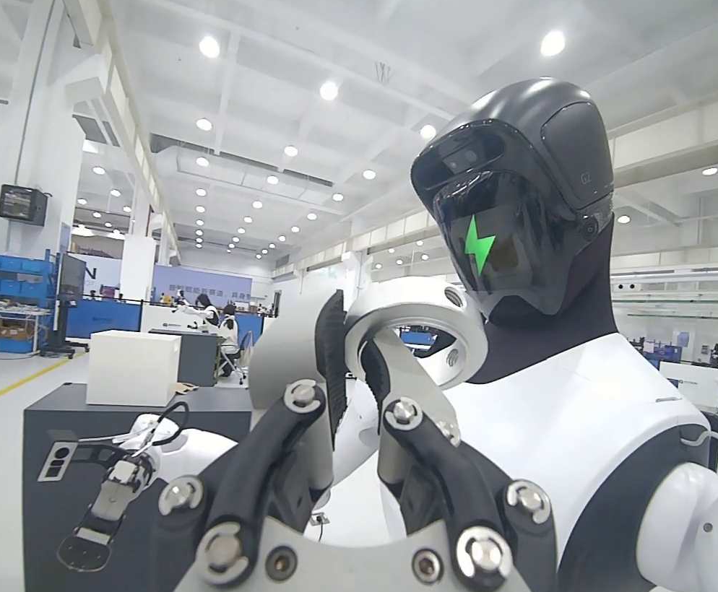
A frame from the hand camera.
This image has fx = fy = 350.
Less than 3 meters between the lens and the surface at (27, 66)? Answer yes or no.
No.
Less than 2.2 meters between the lens and the surface at (63, 295)? Answer yes or no.
No.
Less than 15 meters between the lens and the surface at (249, 154)? Answer yes or no.
Yes.
Less than 4.2 meters between the lens and the surface at (331, 172)? Answer yes or no.
No.
Less than 20 meters between the lens and the surface at (214, 223)? Answer yes or no.
Yes.
